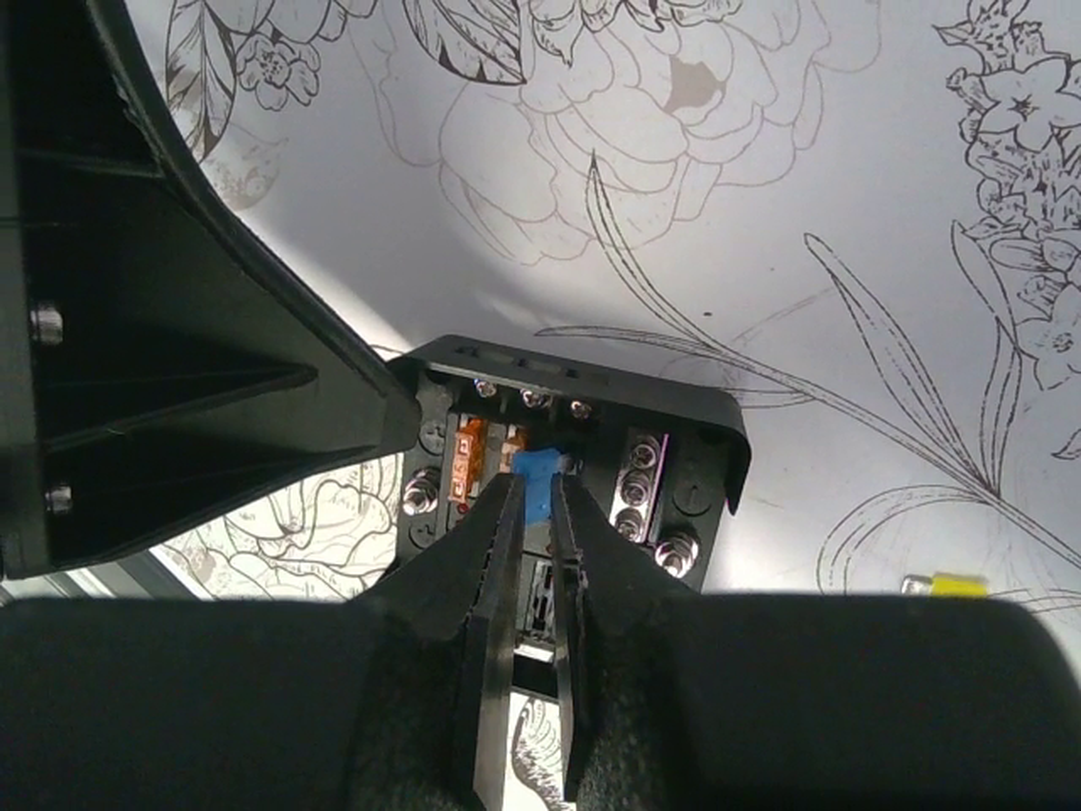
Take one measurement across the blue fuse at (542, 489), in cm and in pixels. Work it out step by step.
Real span ≈ 1.7 cm
Opposite edges: (538, 451), (546, 520)
Apparent span = √((546 − 538)² + (520 − 451)²) = 69 px
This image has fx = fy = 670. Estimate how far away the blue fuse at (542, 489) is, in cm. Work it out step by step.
Depth = focal length × real span / apparent span = 670 × 1.7 / 69 = 16.5 cm
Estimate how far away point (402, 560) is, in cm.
18.9
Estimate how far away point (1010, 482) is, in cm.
16.6
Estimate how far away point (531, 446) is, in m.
0.16
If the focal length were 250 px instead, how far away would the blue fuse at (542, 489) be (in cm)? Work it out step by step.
Depth = focal length × real span / apparent span = 250 × 1.7 / 69 = 6.2 cm
